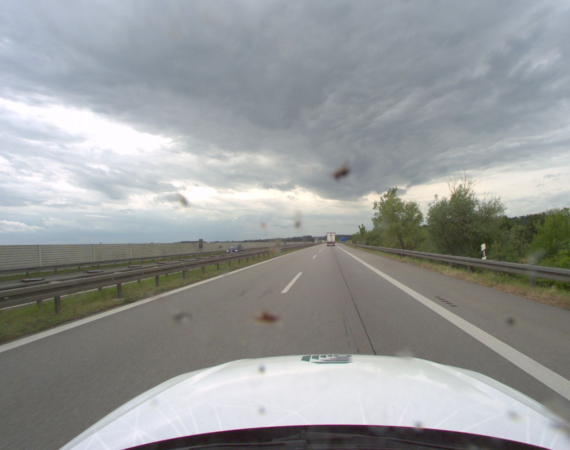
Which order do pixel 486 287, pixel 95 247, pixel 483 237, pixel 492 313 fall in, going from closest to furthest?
pixel 492 313, pixel 486 287, pixel 483 237, pixel 95 247

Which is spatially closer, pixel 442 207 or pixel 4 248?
pixel 442 207

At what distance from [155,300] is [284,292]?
3.46 meters

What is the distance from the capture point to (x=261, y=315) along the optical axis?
629 cm

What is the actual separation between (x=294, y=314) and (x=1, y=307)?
509cm

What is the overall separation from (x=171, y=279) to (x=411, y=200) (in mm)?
32042

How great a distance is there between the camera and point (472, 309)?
19.2 feet

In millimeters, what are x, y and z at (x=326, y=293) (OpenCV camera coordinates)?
(1220, 1931, 8606)

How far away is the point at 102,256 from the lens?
30.1m

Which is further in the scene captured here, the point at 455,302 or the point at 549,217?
the point at 549,217

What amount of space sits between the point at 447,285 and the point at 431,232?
1286 cm

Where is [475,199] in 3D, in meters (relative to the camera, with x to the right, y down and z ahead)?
(12.34, -1.62, 18.53)

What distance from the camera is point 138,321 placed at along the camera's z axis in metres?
6.39

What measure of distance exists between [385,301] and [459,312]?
174 cm

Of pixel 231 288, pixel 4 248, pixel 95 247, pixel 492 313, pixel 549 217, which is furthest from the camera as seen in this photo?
pixel 95 247

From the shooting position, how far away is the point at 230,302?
25.6 ft

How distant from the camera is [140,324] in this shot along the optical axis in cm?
603

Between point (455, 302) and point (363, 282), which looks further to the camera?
point (363, 282)

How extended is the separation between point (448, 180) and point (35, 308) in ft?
76.6

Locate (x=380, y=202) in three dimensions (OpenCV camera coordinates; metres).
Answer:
(15.49, -3.51, 48.09)

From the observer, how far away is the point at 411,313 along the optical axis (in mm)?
5909

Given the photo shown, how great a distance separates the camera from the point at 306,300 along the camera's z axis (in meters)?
7.72

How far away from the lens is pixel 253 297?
27.3ft
